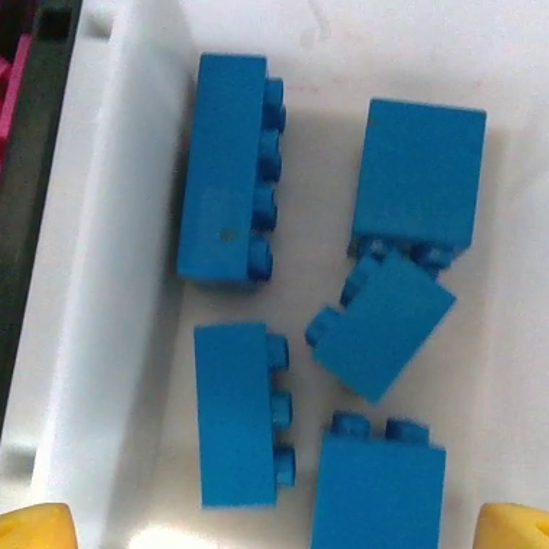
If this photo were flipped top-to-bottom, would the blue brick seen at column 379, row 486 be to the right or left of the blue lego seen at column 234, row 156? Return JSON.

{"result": "right"}

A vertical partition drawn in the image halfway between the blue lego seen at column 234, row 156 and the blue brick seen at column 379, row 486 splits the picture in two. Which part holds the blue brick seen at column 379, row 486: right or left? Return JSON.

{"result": "right"}

